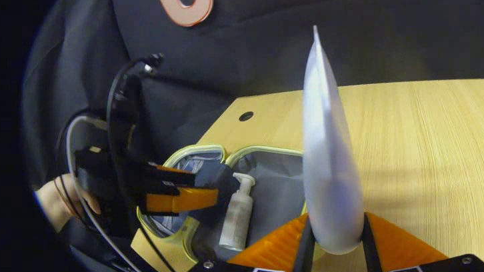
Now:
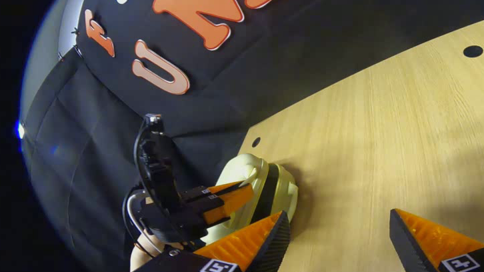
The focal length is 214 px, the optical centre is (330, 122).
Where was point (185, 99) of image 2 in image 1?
[186, 34]
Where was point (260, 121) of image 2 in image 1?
[259, 93]
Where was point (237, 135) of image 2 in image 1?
[219, 100]
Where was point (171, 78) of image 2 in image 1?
[191, 1]
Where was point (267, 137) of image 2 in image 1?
[265, 115]
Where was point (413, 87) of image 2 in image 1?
[468, 114]
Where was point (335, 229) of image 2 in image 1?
hidden
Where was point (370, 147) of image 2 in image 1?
[425, 161]
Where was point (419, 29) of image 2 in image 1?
[480, 64]
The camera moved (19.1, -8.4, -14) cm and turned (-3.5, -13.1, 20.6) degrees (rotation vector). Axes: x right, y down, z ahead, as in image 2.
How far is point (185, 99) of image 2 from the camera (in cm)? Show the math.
In image 1: (186, 34)
Lens distortion: too large to triangulate
Depth by eye: about 75.0 cm
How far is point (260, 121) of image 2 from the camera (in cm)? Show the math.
In image 1: (259, 93)
Lens distortion: too large to triangulate
Depth by eye: about 92.2 cm
